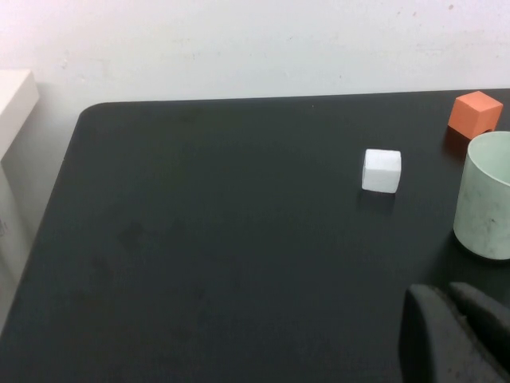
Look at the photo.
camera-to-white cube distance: 46.0 centimeters.
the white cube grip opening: 3.4 centimeters.
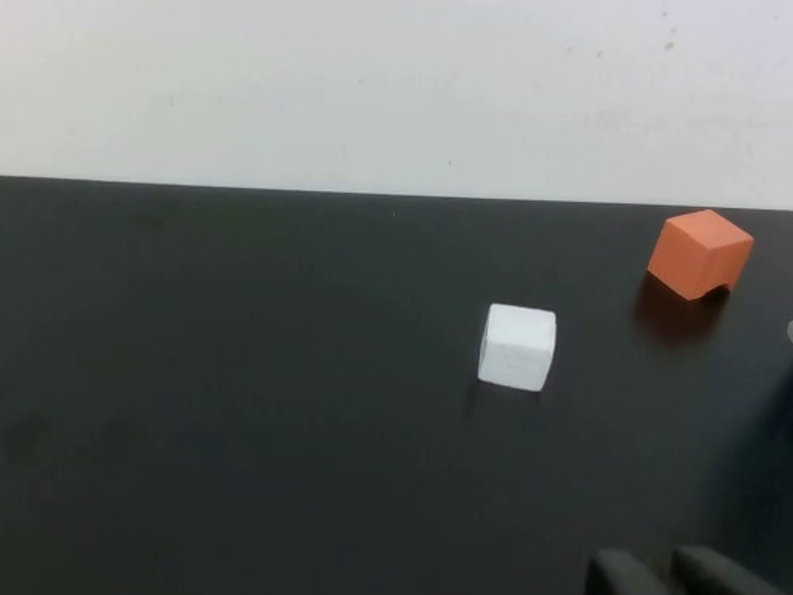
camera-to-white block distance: 46.3 centimeters.
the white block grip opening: 3.5 centimeters.
